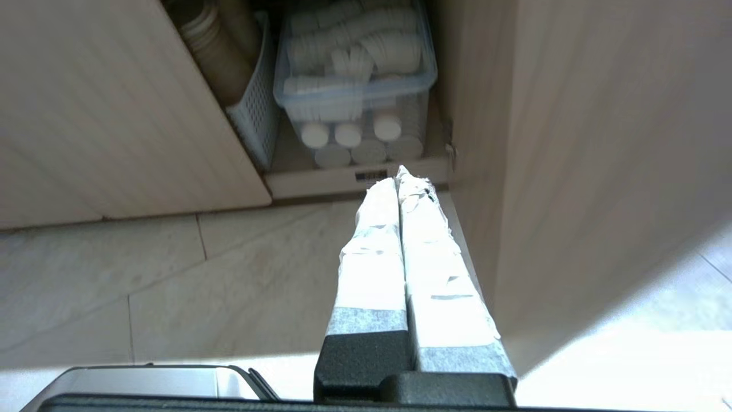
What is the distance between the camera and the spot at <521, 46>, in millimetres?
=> Roughly 345 mm
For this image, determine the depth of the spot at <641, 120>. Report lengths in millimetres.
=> Roughly 219 mm
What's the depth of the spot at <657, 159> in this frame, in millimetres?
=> Roughly 215 mm
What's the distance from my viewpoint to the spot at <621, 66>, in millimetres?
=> Roughly 223 mm
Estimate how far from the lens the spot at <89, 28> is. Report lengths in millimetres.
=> Roughly 498 mm
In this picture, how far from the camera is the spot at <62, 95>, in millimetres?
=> Roughly 587 mm
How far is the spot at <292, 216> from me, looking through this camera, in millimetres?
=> Roughly 906 mm
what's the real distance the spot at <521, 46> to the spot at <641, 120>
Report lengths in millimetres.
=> Roughly 163 mm
